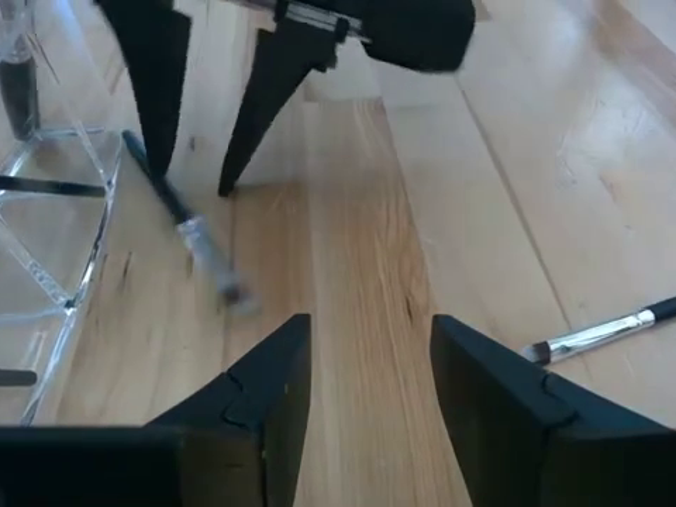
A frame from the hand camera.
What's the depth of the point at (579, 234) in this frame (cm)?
around 18.4 centimeters
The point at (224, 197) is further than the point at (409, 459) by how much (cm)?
around 7.3 centimeters
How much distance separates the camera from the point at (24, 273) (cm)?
around 18.3 centimeters
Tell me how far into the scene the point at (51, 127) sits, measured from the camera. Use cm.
around 24.7 centimeters
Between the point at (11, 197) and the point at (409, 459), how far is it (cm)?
around 21.1 centimeters
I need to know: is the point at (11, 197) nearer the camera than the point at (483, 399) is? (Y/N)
N
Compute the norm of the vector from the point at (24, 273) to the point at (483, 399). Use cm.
around 18.6 centimeters
